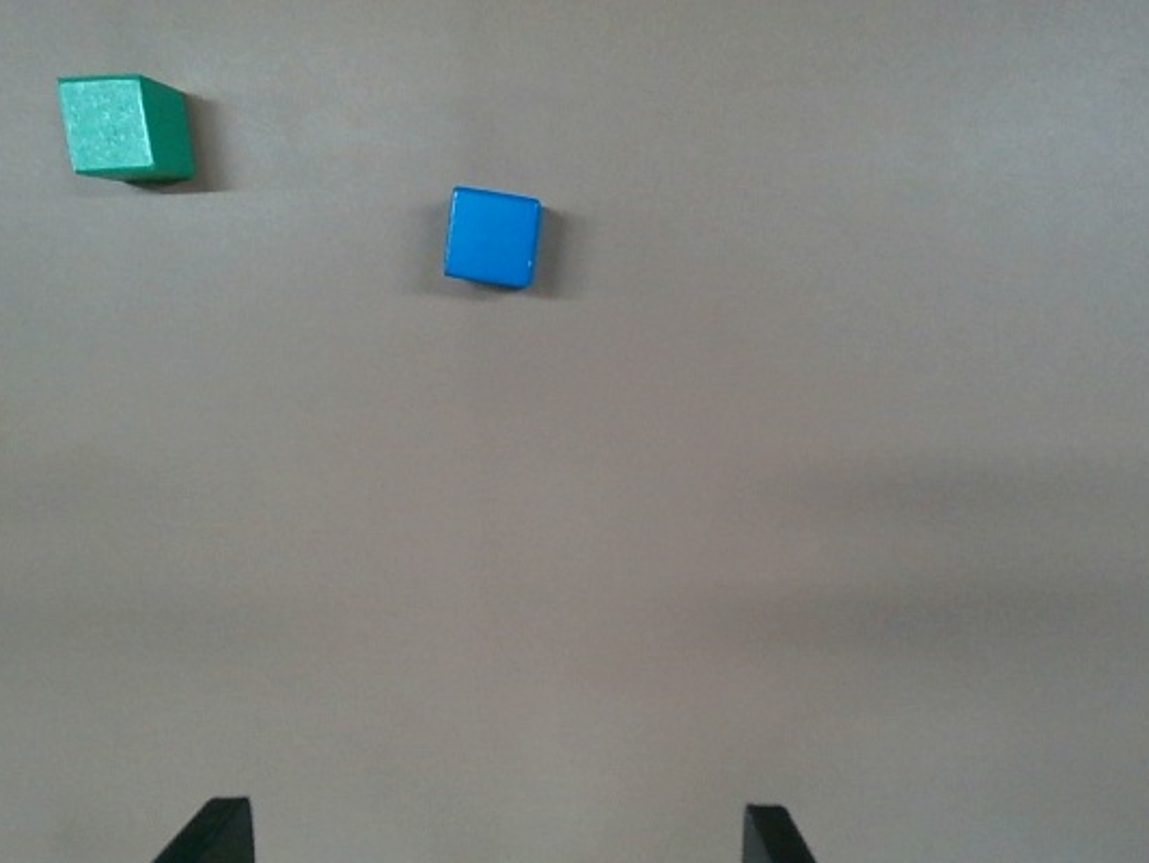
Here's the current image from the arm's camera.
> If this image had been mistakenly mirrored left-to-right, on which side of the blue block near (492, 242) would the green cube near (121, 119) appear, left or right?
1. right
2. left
1.
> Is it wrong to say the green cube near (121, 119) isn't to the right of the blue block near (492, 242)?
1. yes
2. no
2.
